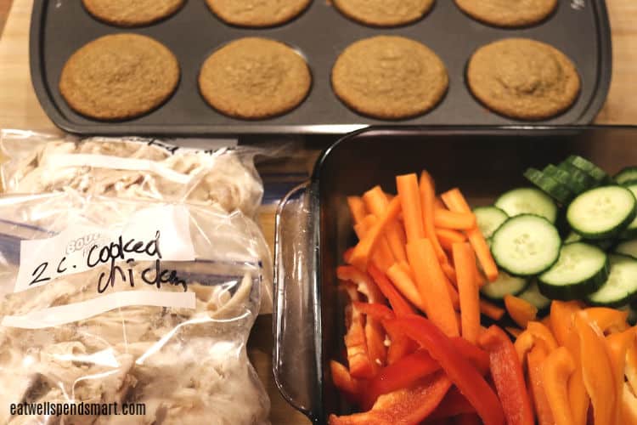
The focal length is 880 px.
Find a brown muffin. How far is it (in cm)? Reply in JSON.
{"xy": [119, 76], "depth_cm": 58.2}
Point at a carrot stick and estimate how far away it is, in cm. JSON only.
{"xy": [467, 291], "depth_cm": 46.1}
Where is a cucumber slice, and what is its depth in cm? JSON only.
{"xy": [575, 272], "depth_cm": 46.9}
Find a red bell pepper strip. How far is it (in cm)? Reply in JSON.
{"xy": [370, 322], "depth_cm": 46.2}
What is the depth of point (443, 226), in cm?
49.2
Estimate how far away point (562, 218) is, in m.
0.50
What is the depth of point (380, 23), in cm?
61.6
